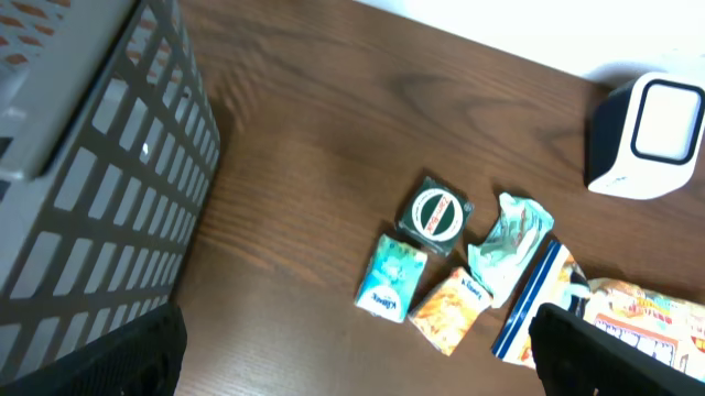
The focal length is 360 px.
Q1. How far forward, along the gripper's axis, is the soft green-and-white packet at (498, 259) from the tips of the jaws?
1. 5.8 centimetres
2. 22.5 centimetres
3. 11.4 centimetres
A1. 2

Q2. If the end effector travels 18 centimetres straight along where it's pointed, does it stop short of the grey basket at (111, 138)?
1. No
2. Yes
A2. 1

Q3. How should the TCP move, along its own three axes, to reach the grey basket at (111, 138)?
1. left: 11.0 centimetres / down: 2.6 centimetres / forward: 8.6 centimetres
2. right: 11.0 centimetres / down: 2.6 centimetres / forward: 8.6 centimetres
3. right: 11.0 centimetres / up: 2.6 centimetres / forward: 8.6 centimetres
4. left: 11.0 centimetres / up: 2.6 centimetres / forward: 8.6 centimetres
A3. 4

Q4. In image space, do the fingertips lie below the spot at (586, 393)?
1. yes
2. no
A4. 2

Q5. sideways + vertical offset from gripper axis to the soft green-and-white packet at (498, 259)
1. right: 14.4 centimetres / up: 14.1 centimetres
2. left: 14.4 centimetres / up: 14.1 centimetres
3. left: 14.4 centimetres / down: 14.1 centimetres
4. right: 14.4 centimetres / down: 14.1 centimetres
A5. 4

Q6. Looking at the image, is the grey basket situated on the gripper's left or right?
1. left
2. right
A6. 1

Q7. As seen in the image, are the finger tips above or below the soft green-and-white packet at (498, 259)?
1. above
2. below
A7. 2

